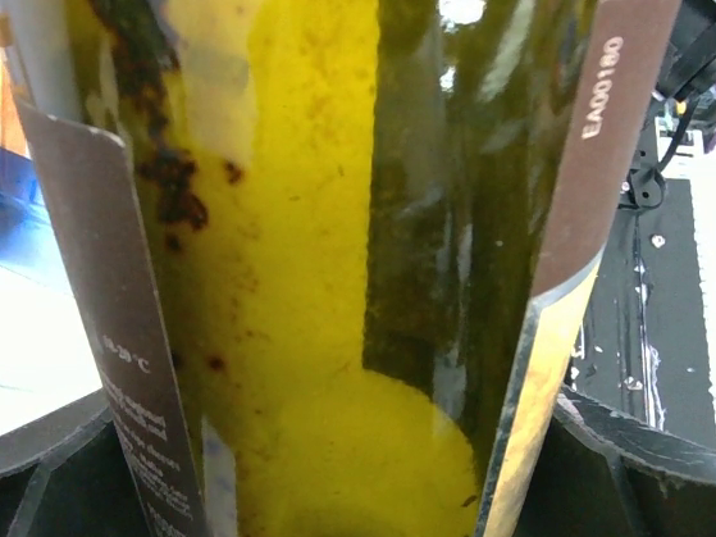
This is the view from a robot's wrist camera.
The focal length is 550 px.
**Question:** Okay, the point at 556,344 versus the point at 674,340: which one's closer to the camera?
**Answer:** I'd say the point at 556,344.

**Question:** Which is closer to the camera if you compare the point at 528,500 and the point at 401,478?
**Answer:** Closer: the point at 401,478

**Question:** Q: distance between the point at 655,414 and the point at 674,340?
**Answer:** Estimated: 65 millimetres.

**Question:** Estimate depth: the point at 598,455.
**Answer:** Close to 81 millimetres.

**Question:** What distance is the point at 671,455 from the camera at?
**Answer:** It's about 75 millimetres away.

**Question:** Distance from camera to the point at 655,414: does it exceed 800 millimetres? Answer yes or no.
**Answer:** No.

